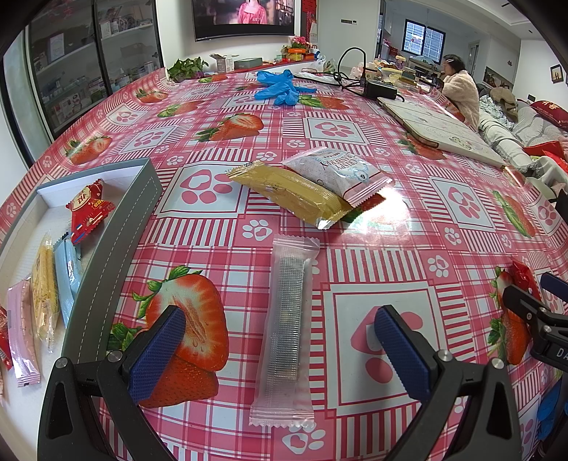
Camera-to-pink-white cranberry packet seen at x=339, y=173 range?
Answer: Around 15.8 centimeters
Camera-to-black power box seen at x=379, y=91 range?
Answer: Around 36.7 centimeters
Depth estimate for the grey box seen at x=113, y=247, please.
Answer: Around 10.7 centimeters
Report the depth difference of the point at x=365, y=214 with respect to the point at x=186, y=421.
Answer: Around 8.9 centimeters
Camera-to-yellow packet seen at x=295, y=194 range?
Answer: Around 14.7 centimeters
what is distance of the point at x=390, y=339 to the camera
Answer: Around 8.6 centimeters
